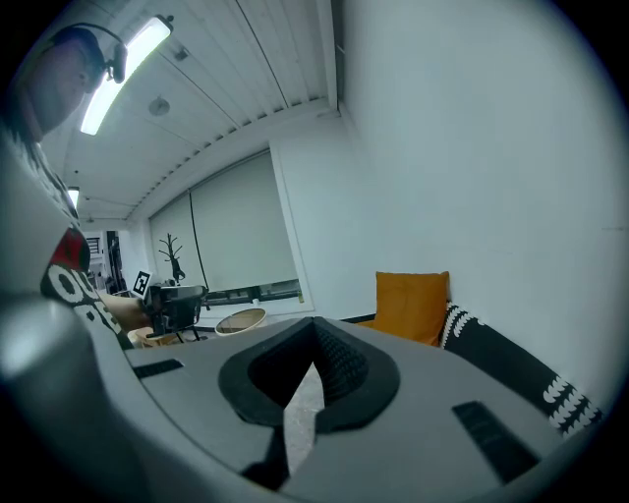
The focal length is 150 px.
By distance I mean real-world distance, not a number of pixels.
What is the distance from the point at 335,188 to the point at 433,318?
146.2 centimetres

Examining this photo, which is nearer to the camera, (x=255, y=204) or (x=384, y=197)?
(x=384, y=197)

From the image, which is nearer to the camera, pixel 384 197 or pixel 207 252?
pixel 384 197

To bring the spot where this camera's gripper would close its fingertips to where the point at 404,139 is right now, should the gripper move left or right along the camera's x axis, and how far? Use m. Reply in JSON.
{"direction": "right", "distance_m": 0.514}

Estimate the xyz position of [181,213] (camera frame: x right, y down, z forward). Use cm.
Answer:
(-246.3, -68.3, 214.3)

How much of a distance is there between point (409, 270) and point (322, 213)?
3.373ft

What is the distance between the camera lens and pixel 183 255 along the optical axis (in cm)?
221.7

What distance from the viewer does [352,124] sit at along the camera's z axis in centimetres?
135.9

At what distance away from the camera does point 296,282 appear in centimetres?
200.5

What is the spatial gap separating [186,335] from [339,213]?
126.53 inches

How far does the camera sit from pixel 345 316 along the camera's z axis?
1688mm

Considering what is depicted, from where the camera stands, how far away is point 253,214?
6.187 feet

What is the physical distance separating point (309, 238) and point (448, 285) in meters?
1.34

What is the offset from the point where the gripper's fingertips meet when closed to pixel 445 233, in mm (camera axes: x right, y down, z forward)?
(628, -137, 473)

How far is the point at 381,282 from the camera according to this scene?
2.662 feet

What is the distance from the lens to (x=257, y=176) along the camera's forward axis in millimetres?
1833

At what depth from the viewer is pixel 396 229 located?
1147 millimetres

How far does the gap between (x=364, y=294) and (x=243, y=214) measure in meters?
1.87

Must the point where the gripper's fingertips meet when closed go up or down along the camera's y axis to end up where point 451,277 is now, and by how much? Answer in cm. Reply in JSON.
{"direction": "down", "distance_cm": 7.7}

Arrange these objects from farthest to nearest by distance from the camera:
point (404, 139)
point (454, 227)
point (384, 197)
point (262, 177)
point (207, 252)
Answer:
point (207, 252), point (262, 177), point (384, 197), point (404, 139), point (454, 227)

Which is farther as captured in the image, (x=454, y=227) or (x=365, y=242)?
(x=365, y=242)

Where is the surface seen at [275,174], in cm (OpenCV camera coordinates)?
(-48.4, -92.2, 164.9)

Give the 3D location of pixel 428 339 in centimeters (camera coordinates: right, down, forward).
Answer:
(51.8, 40.7, 52.7)

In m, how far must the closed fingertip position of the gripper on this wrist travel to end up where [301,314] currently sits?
1.82

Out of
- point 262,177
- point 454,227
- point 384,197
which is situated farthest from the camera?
point 262,177

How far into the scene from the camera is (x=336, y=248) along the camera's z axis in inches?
63.84

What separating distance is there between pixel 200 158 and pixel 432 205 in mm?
2867
